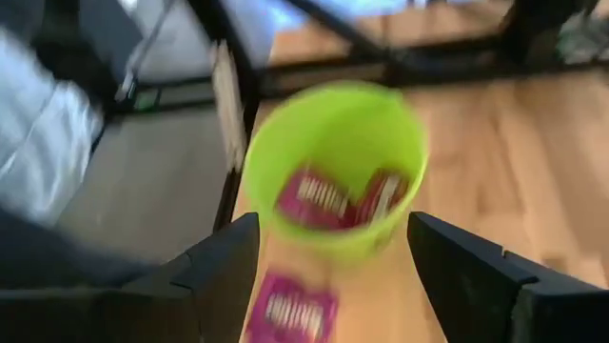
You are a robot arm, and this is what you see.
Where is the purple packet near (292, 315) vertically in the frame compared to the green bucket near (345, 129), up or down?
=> Down.
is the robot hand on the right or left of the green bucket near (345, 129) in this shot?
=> Left.
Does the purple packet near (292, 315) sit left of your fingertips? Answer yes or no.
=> Yes.
